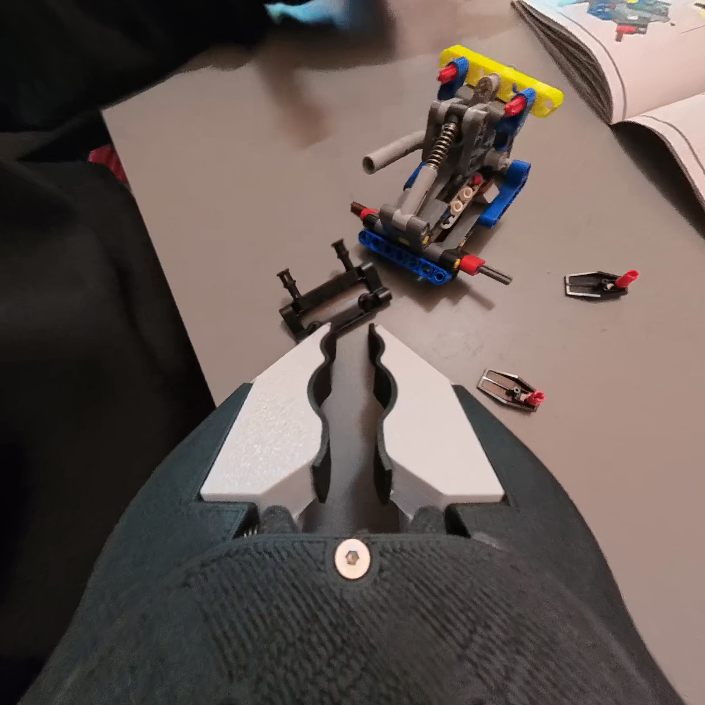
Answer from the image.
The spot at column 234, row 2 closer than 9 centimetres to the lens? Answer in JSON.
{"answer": false}

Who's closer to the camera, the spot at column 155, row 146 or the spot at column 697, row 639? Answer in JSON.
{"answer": "spot at column 697, row 639"}

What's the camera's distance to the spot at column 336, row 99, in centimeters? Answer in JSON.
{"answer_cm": 21.1}

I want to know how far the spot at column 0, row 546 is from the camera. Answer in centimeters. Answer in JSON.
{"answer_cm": 11.6}

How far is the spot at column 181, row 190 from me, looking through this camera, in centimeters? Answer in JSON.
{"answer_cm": 19.9}

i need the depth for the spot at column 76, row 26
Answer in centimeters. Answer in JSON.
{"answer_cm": 19.8}

